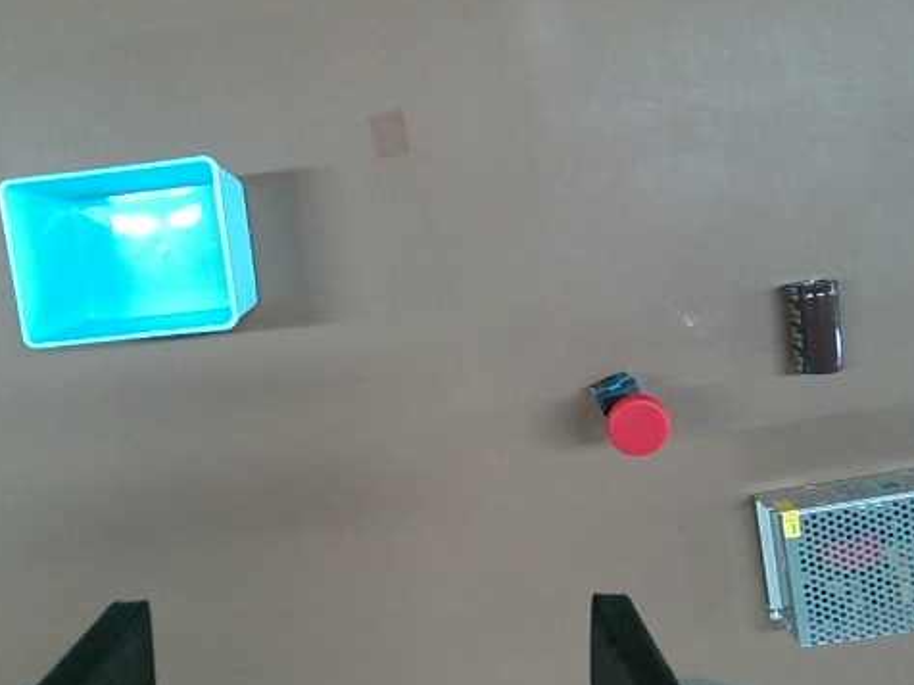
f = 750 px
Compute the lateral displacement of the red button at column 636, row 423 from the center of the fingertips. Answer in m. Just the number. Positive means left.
-0.141
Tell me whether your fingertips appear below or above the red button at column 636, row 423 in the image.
below
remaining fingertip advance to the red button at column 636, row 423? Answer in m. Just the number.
0.292
